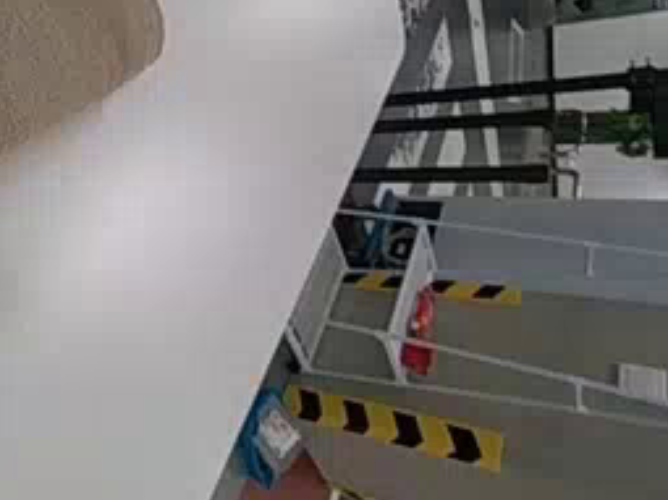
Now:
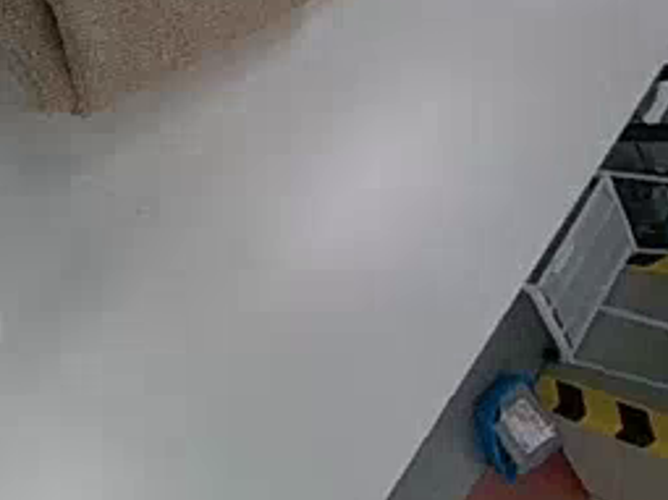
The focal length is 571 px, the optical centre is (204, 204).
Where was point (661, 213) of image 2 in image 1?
[361, 240]
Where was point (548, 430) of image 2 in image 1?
[295, 434]
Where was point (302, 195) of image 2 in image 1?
[115, 262]
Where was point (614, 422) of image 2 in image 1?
[341, 417]
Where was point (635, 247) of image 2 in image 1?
[347, 268]
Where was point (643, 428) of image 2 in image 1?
[361, 418]
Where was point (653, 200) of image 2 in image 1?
[355, 229]
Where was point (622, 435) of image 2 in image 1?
[348, 427]
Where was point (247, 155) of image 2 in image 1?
[65, 229]
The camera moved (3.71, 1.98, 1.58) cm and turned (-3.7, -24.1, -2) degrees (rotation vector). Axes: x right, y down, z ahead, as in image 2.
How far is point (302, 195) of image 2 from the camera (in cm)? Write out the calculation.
In image 1: (115, 262)
Lens distortion: small
Corrected for the turn = (115, 262) rotated by (3.7, 24.1, 2) degrees = (358, 226)
Shift in x = 358 - 302 = 56 px
Pixels from centre = 358 - 204 = 154 px
Depth = (focal length * move right - pixels from centre * move ahead) / shift = (571 * 3.71 - 154 * 1.58) / 56 = (2118.41 - 243.32) / 56 = 1875.09 / 56 = 33.5 cm
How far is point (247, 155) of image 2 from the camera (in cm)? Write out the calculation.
In image 1: (65, 229)
Lens distortion: small
Corrected for the turn = (65, 229) rotated by (3.7, 24.1, 2) degrees = (309, 191)
Shift in x = 309 - 247 = 62 px
Pixels from centre = 309 - 204 = 105 px
Depth = (focal length * move right - pixels from centre * move ahead) / shift = (571 * 3.71 - 105 * 1.58) / 62 = (2118.41 - 165.9) / 62 = 1952.51 / 62 = 31.5 cm
